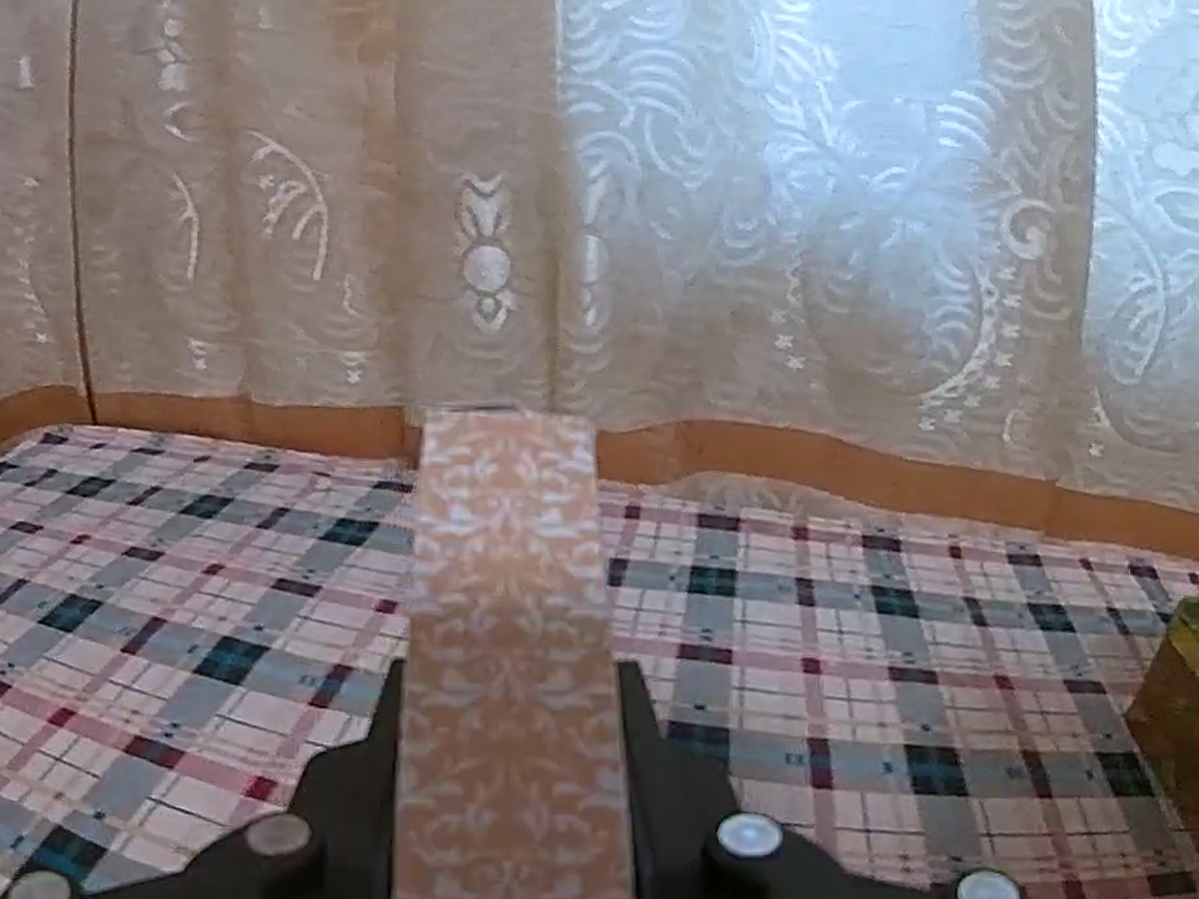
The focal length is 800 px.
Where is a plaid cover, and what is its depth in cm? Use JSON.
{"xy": [104, 650], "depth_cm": 27.4}
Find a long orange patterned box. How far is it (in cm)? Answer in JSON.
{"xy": [516, 872], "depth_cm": 7.5}
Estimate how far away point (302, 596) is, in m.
0.318
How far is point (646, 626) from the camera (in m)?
0.306
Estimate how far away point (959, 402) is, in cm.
35.9
